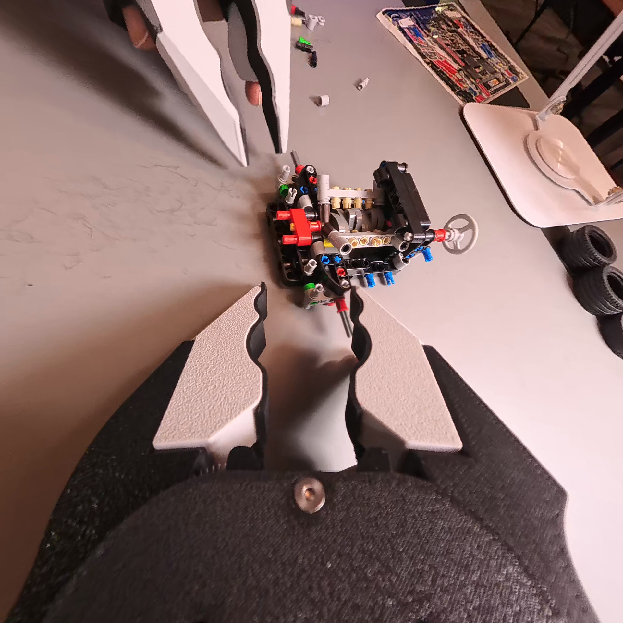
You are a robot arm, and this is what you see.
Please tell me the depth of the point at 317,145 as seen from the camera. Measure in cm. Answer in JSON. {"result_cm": 21.1}
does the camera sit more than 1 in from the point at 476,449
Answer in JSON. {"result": true}
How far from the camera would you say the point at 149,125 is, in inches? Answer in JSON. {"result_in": 6.7}
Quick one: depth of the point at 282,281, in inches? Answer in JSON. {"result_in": 6.4}
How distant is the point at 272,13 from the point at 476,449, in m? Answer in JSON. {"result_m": 0.210}
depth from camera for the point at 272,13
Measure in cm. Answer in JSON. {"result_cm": 13.6}
